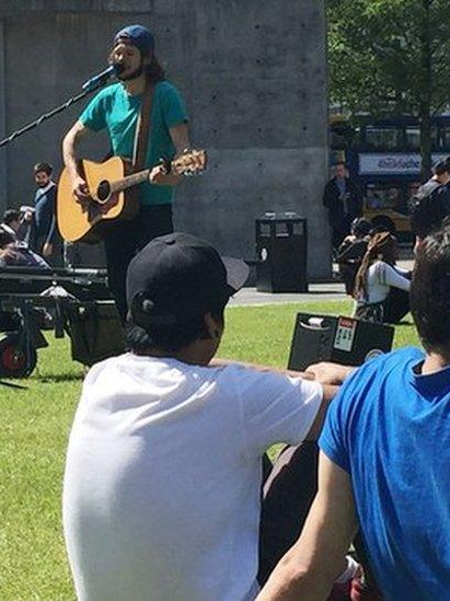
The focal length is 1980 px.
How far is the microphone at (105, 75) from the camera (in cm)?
1119.5
